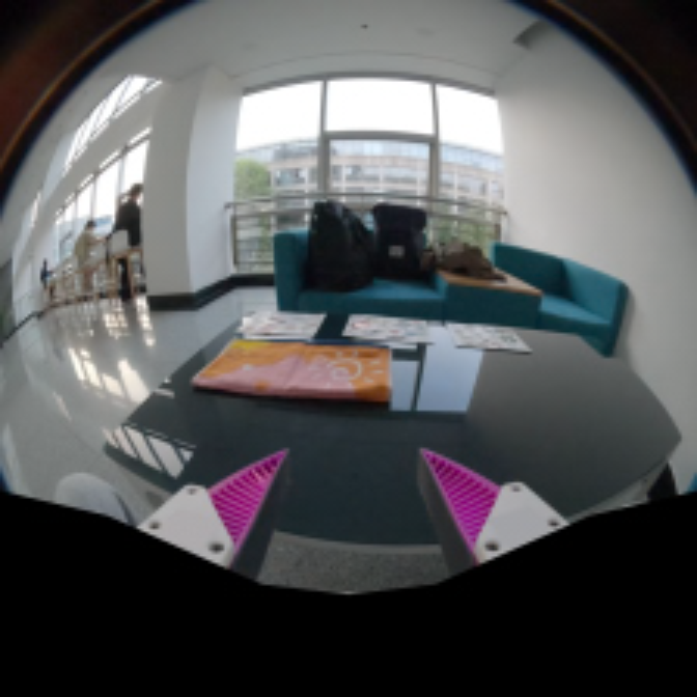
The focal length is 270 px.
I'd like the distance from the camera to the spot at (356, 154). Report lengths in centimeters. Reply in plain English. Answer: Along the camera's viewing axis, the spot at (356, 154) is 250.3 cm out.
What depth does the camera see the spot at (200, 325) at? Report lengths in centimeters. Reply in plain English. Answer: The distance between the lens and the spot at (200, 325) is 204.1 cm.
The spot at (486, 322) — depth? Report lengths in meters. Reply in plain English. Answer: Looking through the camera, the spot at (486, 322) is about 1.015 m away.
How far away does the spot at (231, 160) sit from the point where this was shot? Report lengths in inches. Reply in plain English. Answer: The estimated depth of the spot at (231, 160) from the camera is 97.2 in.
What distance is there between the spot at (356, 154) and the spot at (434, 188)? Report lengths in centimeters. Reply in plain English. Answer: Measured point to point, the spot at (356, 154) and the spot at (434, 188) are 95.6 cm apart.
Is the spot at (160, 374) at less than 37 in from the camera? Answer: No
